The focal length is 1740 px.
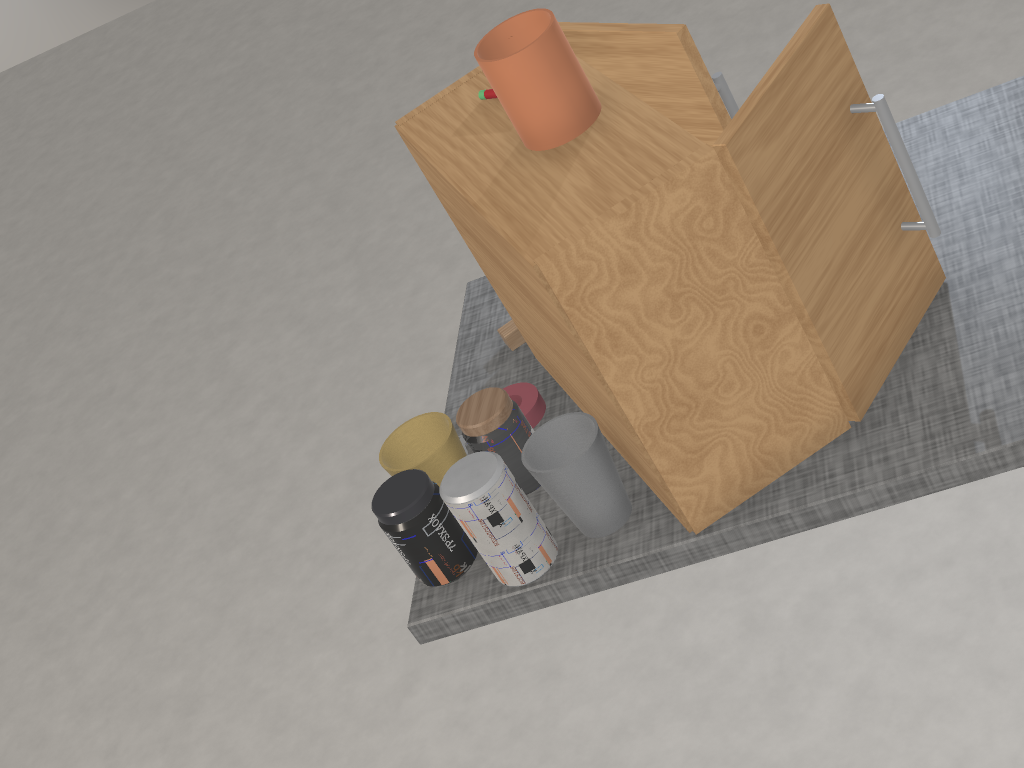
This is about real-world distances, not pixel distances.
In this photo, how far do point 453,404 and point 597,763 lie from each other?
2.865 feet

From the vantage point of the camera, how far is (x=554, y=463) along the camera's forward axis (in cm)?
164.5

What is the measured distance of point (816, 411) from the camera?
156.4cm

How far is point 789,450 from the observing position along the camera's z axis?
1572mm

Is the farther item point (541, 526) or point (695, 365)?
point (541, 526)

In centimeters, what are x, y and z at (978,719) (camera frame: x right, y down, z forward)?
(62.1, 44.7, 232.2)

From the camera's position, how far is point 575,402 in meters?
1.813

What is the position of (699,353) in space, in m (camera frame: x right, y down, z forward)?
(0.161, -0.026, 1.495)

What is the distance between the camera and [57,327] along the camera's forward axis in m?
4.706

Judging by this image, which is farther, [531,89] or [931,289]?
[931,289]

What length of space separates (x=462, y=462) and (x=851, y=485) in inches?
13.92

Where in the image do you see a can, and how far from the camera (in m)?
(498, 518), 1.584 m

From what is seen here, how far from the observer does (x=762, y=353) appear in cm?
151.7

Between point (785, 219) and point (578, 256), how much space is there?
0.193 meters

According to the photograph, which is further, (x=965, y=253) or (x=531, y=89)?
(x=965, y=253)

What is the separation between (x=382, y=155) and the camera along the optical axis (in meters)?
4.552

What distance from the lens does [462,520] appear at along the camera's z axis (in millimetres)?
1592

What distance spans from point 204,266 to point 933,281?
3140 mm

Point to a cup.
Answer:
(581, 479)
